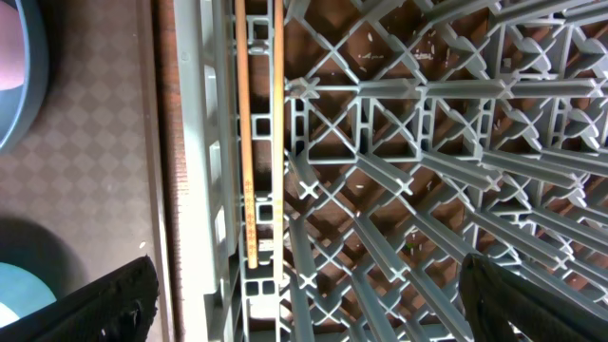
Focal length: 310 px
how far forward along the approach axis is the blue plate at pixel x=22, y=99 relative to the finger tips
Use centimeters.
Around 10 centimeters forward.

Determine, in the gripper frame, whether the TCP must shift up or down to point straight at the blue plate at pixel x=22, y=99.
Move up.

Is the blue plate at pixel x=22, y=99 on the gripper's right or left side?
Left, no doubt.

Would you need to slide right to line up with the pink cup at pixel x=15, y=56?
No.

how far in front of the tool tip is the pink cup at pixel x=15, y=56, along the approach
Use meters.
0.15 meters forward.

